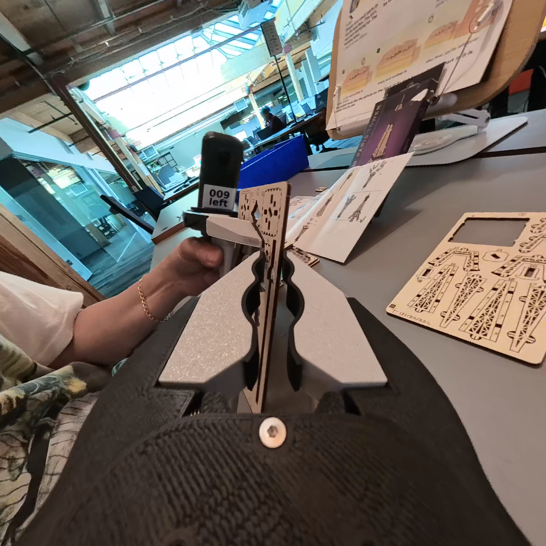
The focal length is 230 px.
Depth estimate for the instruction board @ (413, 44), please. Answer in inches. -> The camera is 13.0in from the instruction board @ (413, 44).
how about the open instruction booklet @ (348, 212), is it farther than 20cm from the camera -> yes
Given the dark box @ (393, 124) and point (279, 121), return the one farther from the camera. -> Point (279, 121) is further.
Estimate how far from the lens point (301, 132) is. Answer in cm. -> 341.5cm, roughly.
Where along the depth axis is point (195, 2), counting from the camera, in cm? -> Looks like 410.7cm.
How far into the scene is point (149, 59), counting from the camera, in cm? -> Depth: 498.3cm.
